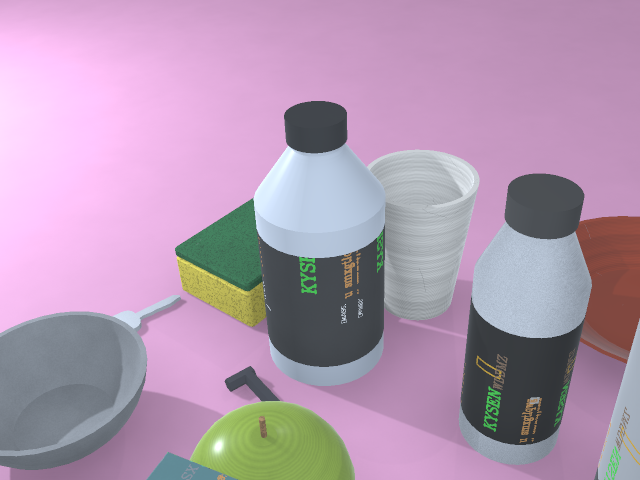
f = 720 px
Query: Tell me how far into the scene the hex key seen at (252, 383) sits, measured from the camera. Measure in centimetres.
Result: roughly 39.6 centimeters
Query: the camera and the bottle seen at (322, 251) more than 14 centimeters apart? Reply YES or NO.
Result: YES
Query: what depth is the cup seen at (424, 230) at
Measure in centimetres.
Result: roughly 39.4 centimeters
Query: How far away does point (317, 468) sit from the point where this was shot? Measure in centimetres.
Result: roughly 28.4 centimeters
